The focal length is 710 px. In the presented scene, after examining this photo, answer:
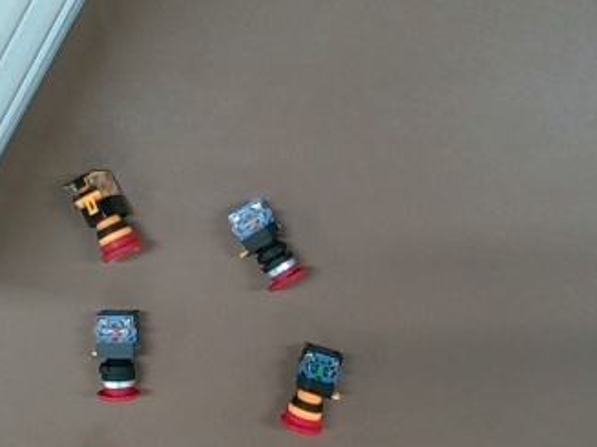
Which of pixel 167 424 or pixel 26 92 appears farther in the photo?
pixel 167 424

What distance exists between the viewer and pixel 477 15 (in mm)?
624

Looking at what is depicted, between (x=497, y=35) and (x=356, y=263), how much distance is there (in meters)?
0.230

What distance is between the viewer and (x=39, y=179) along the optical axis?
2.004 feet

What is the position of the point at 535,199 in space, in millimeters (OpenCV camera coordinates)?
(209, -20, 639)

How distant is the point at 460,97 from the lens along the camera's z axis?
0.629 meters

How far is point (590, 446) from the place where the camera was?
0.660 metres

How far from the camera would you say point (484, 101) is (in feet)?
2.067

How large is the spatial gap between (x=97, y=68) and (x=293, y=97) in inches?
6.67

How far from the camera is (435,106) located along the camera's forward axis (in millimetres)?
628

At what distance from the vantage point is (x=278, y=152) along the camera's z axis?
622mm

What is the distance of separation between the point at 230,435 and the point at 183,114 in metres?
0.293

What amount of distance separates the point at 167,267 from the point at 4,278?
146mm

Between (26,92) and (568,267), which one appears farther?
(568,267)

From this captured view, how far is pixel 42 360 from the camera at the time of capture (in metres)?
0.623

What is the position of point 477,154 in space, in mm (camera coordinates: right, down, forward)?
(156, -60, 633)

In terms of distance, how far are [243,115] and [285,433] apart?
0.289 meters

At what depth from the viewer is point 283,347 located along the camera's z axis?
635mm

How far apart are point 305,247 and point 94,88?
22.9 centimetres

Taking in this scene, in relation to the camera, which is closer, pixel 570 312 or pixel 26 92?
pixel 26 92

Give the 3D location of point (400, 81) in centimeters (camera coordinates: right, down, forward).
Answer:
(8.7, -12.2, 62.4)
